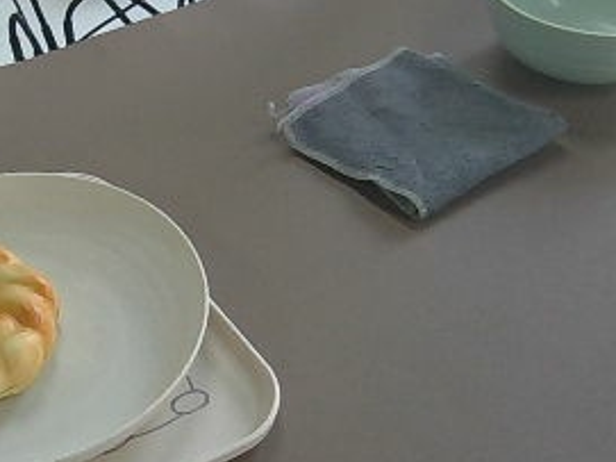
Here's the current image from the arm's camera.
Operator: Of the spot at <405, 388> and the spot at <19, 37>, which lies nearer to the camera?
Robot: the spot at <405, 388>
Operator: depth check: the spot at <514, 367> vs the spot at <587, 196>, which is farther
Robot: the spot at <587, 196>
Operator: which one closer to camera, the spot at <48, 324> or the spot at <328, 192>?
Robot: the spot at <48, 324>
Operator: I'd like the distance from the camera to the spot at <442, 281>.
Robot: 22.2 in
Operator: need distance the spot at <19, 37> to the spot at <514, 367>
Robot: 22.6 in
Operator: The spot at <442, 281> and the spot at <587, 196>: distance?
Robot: 4.5 in
